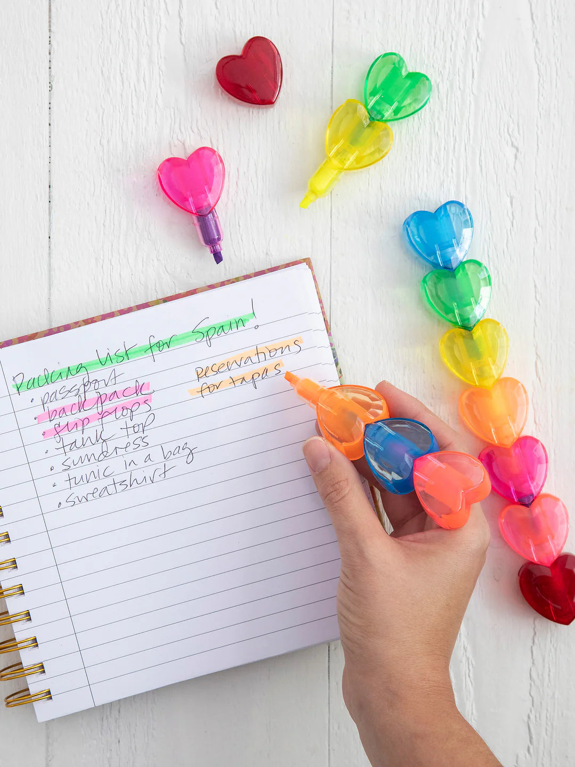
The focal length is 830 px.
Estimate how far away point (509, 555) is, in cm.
41.5
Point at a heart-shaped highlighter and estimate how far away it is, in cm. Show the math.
Location: (449, 486)
Endpoints: (435, 453), (465, 523)
Apparent size = √((465 - 435)² + (523 - 453)²) = 76 px
Real size ≈ 3.2 cm
Depth = focal length × real size / apparent size = 830 × 3.2 / 76 = 34.9 cm
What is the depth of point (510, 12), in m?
0.42
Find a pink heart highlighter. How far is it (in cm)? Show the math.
Location: (196, 191)
Endpoints: (187, 158), (218, 263)
Apparent size = √((218 - 187)² + (263 - 158)²) = 109 px
Real size ≈ 5.3 cm
Depth = focal length × real size / apparent size = 830 × 5.3 / 109 = 40.4 cm
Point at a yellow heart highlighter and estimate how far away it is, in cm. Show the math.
Location: (348, 146)
Endpoints: (302, 207), (369, 115)
Apparent size = √((369 - 302)² + (207 - 115)²) = 114 px
Real size ≈ 5.5 cm
Depth = focal length × real size / apparent size = 830 × 5.5 / 114 = 40.0 cm
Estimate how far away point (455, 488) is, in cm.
33.8
